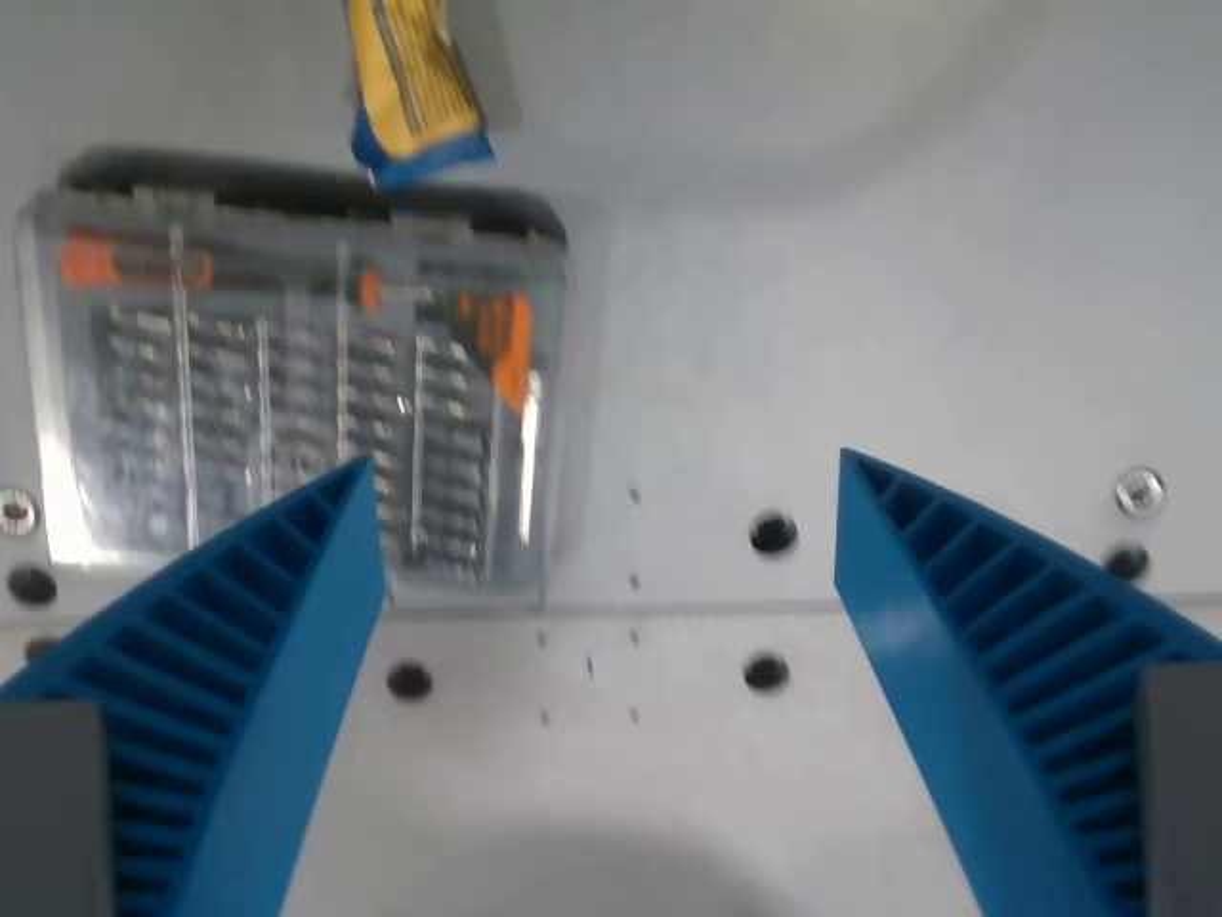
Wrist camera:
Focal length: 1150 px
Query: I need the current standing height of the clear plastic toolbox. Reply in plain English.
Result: The clear plastic toolbox stands 23 mm high.
